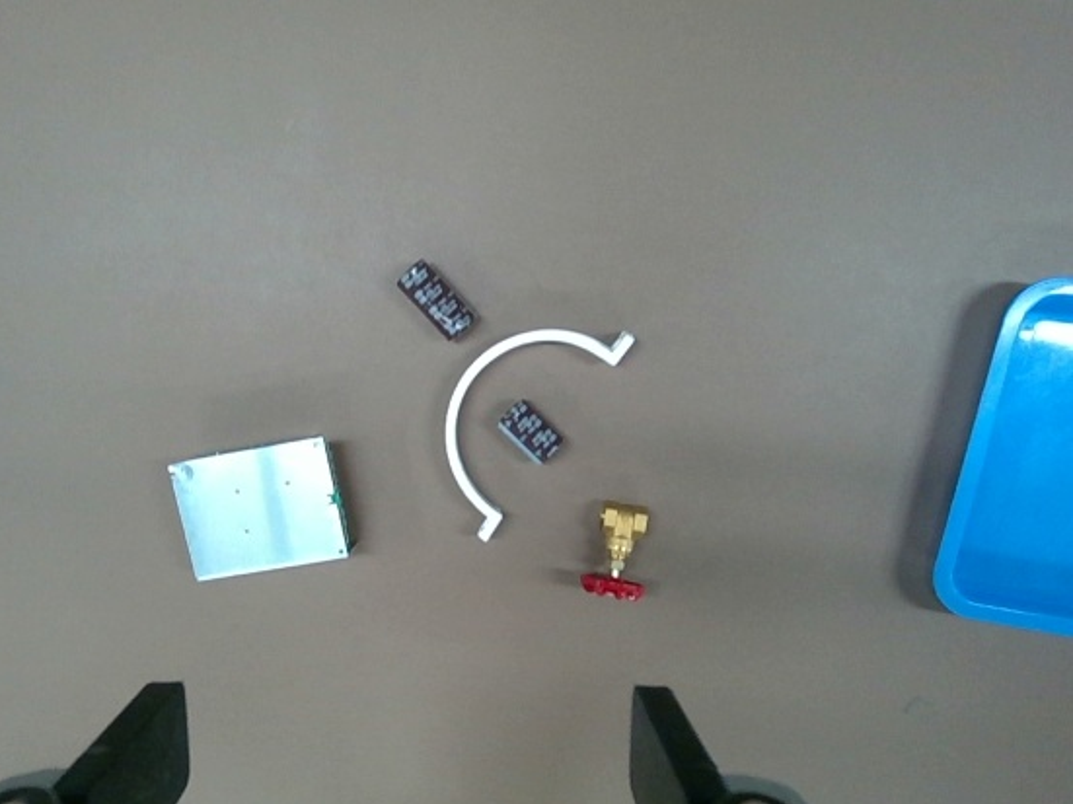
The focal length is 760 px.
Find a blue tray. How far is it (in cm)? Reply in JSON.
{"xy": [1005, 551], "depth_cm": 59.9}
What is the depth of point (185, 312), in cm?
62.0
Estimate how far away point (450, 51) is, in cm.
57.7
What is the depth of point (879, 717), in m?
0.630
